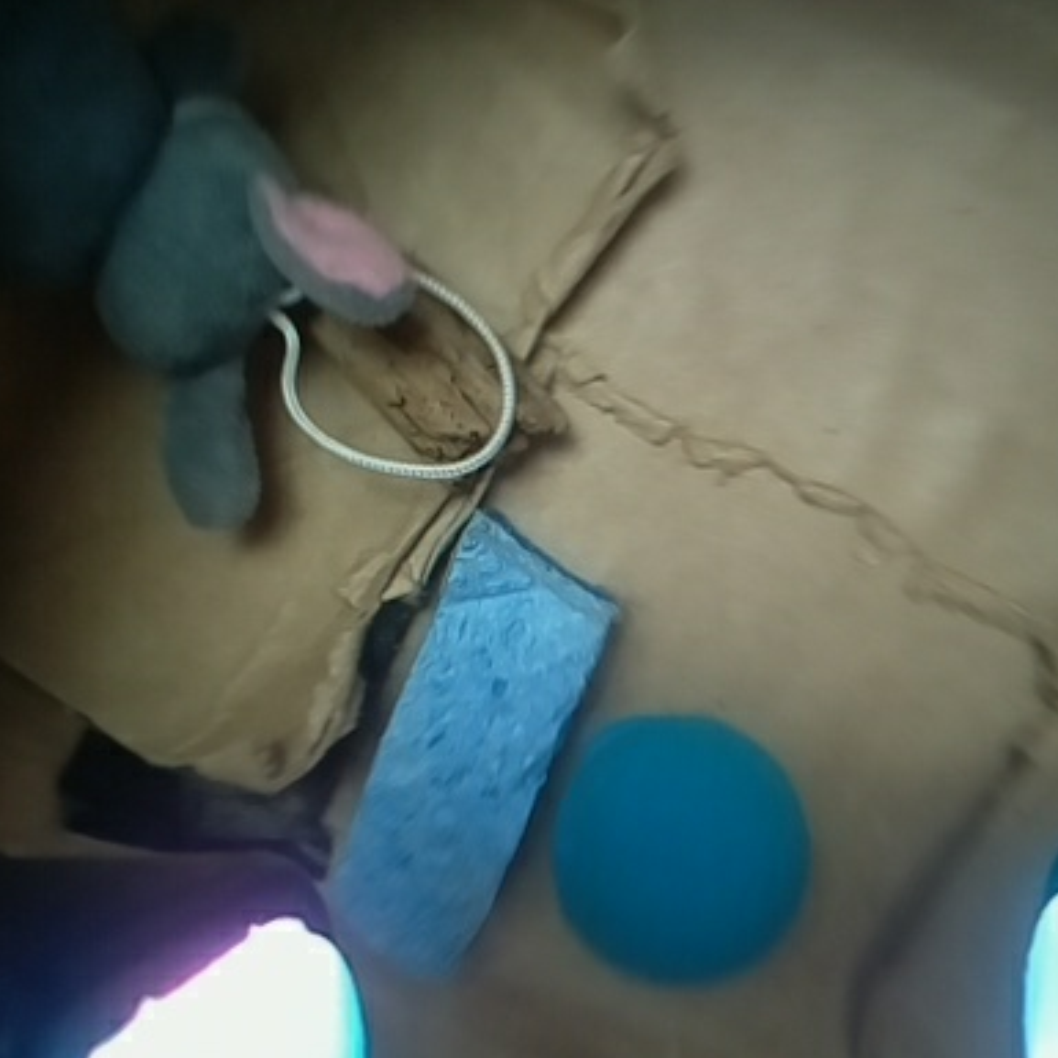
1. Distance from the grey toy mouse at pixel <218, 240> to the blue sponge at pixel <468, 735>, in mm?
79 millimetres
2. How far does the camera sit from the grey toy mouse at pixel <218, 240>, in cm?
12.2 centimetres
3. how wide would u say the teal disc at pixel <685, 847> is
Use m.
0.046 metres
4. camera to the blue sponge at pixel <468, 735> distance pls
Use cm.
14.0 centimetres
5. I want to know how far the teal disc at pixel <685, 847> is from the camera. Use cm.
16.1 centimetres
